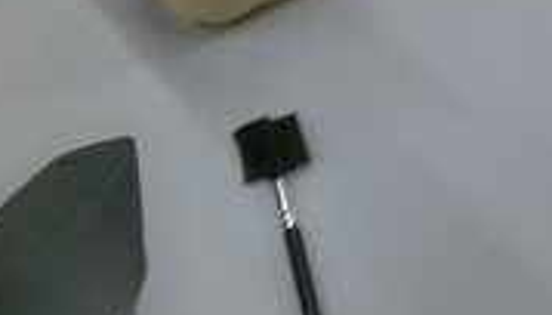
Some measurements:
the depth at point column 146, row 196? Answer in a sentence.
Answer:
From the viewpoint of this photo, point column 146, row 196 is 0.245 meters away.
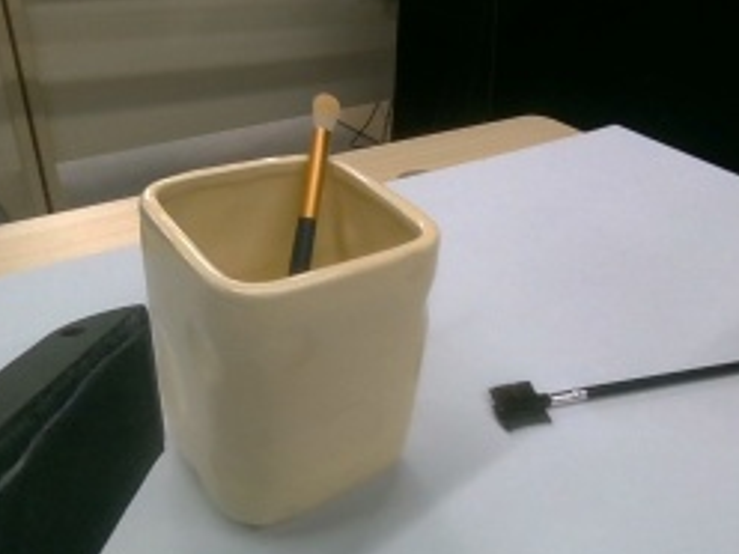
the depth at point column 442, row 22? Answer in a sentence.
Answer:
From the viewpoint of this photo, point column 442, row 22 is 1.403 meters away.
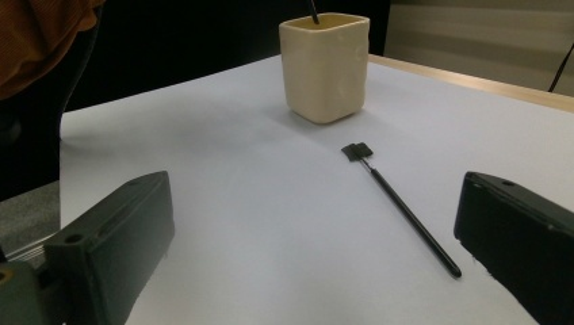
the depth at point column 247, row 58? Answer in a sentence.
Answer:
From the viewpoint of this photo, point column 247, row 58 is 0.964 meters away.
